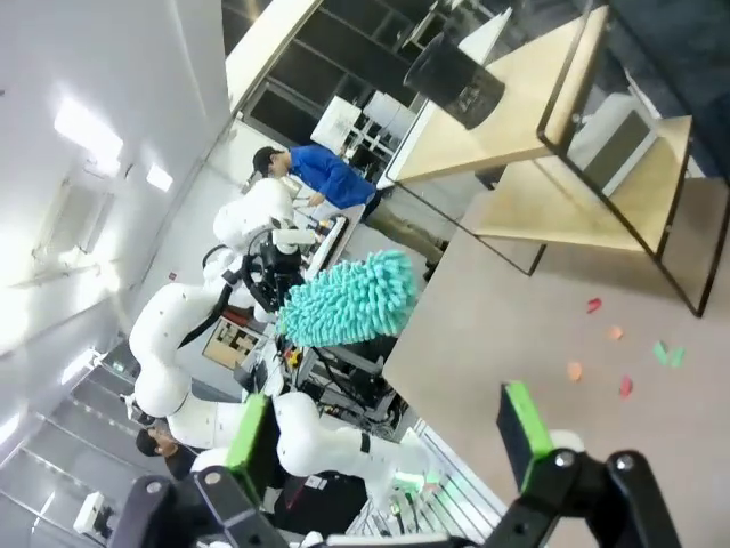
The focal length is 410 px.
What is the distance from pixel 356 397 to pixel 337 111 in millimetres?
3658

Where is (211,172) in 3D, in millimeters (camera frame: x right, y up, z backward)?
(-2174, 1541, -5384)

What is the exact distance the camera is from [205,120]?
435.0 centimetres

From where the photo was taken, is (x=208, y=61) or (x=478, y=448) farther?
(x=208, y=61)

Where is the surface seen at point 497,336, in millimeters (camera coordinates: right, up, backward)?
(263, -107, -787)

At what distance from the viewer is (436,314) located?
1045 millimetres

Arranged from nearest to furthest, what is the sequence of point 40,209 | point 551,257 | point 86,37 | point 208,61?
point 551,257 → point 86,37 → point 40,209 → point 208,61

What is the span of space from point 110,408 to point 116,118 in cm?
278.9

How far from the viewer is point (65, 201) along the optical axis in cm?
219.6

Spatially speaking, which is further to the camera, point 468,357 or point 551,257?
point 468,357

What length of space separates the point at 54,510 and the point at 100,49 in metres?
3.103

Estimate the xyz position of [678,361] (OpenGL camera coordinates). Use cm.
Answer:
(40.6, -10.2, -41.8)

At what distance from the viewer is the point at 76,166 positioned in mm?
2136

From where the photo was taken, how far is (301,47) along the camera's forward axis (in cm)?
541.4

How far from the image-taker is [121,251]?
12.369 feet

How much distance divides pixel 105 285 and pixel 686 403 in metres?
4.557

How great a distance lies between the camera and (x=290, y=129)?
5.709m

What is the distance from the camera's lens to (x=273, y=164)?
2494mm

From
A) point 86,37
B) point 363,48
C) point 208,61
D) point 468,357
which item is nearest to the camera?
point 468,357

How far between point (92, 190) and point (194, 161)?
8.232 ft

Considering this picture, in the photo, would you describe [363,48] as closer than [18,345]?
No

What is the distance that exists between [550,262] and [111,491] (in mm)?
3570

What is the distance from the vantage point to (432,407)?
2.827 ft
